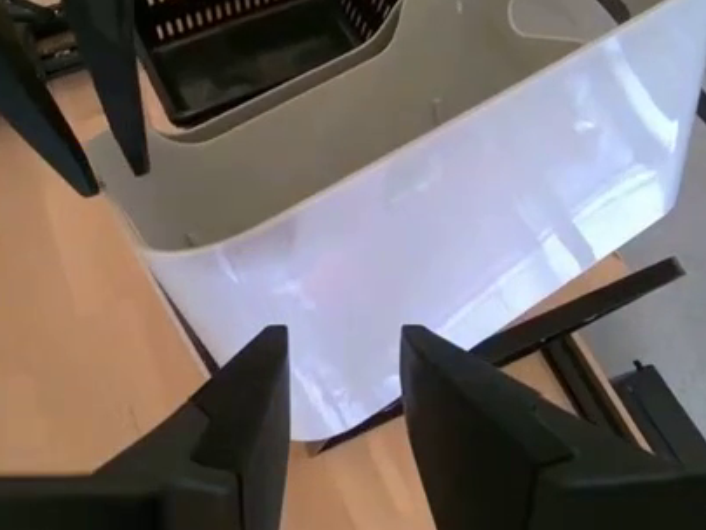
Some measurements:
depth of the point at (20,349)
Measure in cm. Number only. 42.7
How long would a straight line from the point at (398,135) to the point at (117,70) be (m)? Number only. 0.179
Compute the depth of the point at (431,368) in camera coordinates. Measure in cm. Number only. 8.5
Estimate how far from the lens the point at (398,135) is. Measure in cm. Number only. 31.0
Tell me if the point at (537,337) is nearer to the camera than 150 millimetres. no
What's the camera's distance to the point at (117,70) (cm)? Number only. 15.8
